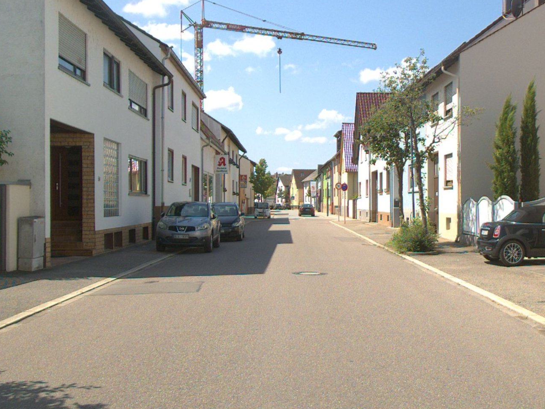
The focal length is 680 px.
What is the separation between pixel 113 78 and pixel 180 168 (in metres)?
11.2

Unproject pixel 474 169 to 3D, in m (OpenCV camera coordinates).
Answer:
(7.59, -1.24, 25.24)

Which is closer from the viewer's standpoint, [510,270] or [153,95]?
[510,270]

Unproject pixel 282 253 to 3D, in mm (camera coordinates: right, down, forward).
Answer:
(316, 1421, 20876)

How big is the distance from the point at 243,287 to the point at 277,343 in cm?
489

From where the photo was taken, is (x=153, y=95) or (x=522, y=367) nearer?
(x=522, y=367)

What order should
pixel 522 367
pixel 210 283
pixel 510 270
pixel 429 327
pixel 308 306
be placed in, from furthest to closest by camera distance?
pixel 510 270
pixel 210 283
pixel 308 306
pixel 429 327
pixel 522 367

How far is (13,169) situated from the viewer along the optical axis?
15950 millimetres

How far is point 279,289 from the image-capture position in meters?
12.0

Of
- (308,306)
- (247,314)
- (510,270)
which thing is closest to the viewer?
(247,314)

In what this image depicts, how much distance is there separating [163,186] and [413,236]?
11.2 meters

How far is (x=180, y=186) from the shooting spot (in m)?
32.8

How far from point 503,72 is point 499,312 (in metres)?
17.5

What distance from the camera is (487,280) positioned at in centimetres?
1326

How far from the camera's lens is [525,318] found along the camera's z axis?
30.4ft

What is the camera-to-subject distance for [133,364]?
22.0 ft

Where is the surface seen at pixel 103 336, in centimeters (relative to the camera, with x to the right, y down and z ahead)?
(-196, 147, 815)

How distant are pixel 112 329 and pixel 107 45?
14.1m

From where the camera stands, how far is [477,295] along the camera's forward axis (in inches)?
451

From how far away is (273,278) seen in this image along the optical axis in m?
13.8

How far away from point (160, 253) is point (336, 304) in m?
12.0

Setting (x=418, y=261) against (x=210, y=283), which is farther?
(x=418, y=261)

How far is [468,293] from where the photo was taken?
11593 millimetres
